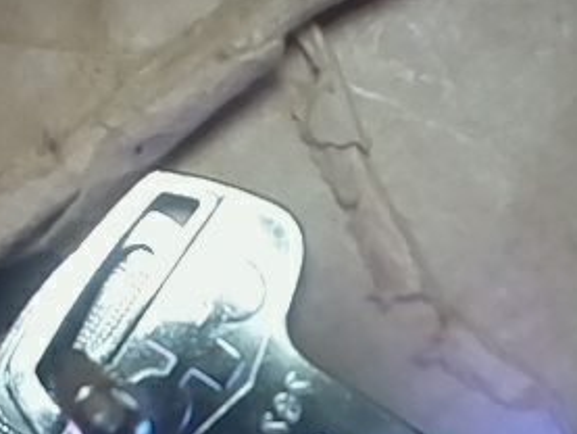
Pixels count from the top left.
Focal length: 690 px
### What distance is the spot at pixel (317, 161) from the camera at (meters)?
I'd say 0.066 m.

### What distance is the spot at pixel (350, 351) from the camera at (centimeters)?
Its depth is about 6.4 cm.

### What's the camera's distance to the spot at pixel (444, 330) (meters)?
Its depth is about 0.064 m.

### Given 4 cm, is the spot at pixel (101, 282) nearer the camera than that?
no

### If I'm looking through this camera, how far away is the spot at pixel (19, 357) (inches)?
It's about 2.6 in away.

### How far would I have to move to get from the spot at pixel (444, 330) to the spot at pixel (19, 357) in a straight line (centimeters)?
My estimate is 4.1 cm.

